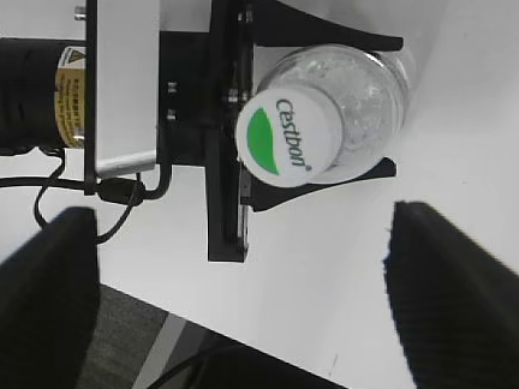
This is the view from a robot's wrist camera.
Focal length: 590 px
Judging by the image, how wide do you think the white cap is?
about 32 mm
Let me know the depth of the white cap.
about 174 mm
Give me the range from the camera to the bottle.
about 173 mm
I want to know how far the bottle seen at (321,121) is from the white cap seen at (288,133).
about 10 mm
